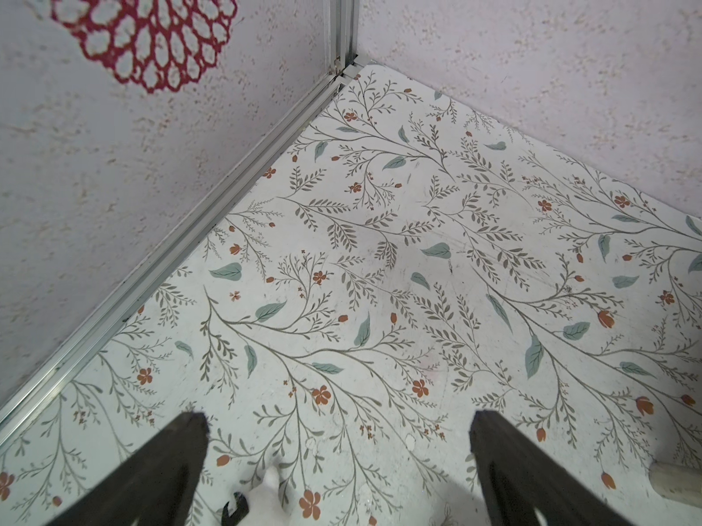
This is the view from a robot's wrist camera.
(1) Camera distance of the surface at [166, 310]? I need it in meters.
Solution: 0.286 m
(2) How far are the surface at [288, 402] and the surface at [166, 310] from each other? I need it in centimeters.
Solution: 14.6 cm
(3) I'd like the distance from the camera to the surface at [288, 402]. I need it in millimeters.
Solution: 260 mm
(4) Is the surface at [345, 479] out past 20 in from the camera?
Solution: nope
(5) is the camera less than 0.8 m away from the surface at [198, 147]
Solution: yep
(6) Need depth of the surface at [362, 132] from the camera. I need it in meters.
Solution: 0.376 m
